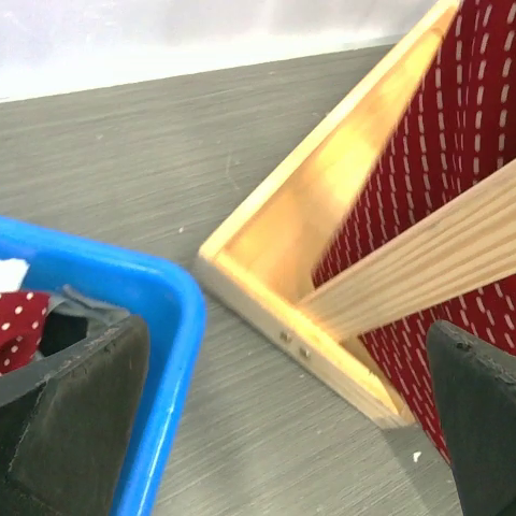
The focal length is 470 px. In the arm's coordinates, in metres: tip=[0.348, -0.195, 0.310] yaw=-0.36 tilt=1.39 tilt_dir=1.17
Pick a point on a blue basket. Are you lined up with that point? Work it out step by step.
Blue basket: at (161, 285)
Going straight down, the gripper lands at: (210, 441)
Gap right in the image ≈ -0.050 m
Gap up in the image ≈ 0.083 m
Image right, in the arm's axes = (cos(yaw), sin(yaw)) = (cos(-0.36), sin(-0.36)) = (0.936, -0.352)
Image up, in the arm's axes = (-sin(yaw), cos(yaw)) = (0.352, 0.936)
Move = gap right · image right + gap up · image up = -0.050 · (0.936, -0.352) + 0.083 · (0.352, 0.936) = (-0.018, 0.095) m
Goal = tip + move = (0.348, -0.195) + (-0.018, 0.095) = (0.330, -0.100) m
Length of the move = √((-0.018)² + 0.095²) = 0.097 m
Lined up (within 0.02 m)? 0.097 ≥ 0.02, so no
